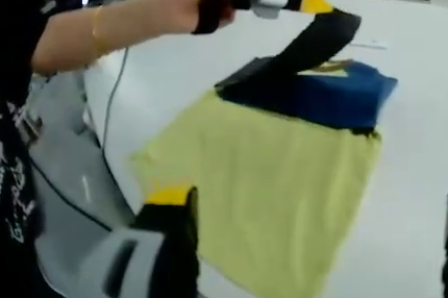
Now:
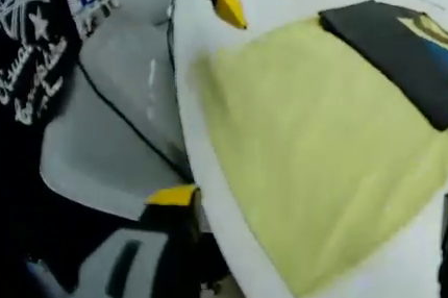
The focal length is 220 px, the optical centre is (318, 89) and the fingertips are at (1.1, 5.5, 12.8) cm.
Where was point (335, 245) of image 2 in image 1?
[301, 260]
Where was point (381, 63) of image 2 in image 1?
[280, 107]
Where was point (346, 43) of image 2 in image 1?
[244, 103]
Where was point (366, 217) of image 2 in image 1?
[312, 233]
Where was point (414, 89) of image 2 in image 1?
[314, 117]
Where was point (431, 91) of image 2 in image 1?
[329, 113]
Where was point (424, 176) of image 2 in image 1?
[345, 183]
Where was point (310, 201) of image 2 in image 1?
[264, 236]
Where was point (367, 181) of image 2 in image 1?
[301, 203]
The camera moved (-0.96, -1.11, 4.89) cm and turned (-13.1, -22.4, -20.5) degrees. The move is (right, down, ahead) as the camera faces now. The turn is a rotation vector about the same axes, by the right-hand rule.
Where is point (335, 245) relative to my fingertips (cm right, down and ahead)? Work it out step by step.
In image 1: (301, 260)
Lens distortion: too large to triangulate
Depth by eye ≈ 15.2 cm
Right of the camera ≈ 1.4 cm
Down from the camera ≈ 13.3 cm
Offset = (right, down, depth) - fingertips = (1.4, 13.3, 15.2) - (1.1, 5.5, 12.8) = (0.3, 7.8, 2.4) cm
Between the fingers? no
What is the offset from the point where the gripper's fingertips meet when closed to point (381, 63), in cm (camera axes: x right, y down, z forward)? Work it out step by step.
In image 1: (280, 107)
Lens distortion: too large to triangulate
Depth by eye ≈ 29.6 cm
Right of the camera ≈ 8.8 cm
Down from the camera ≈ -3.6 cm
Offset = (right, down, depth) - fingertips = (8.8, -3.6, 29.6) - (1.1, 5.5, 12.8) = (7.7, -9.1, 16.8) cm
Between the fingers? no
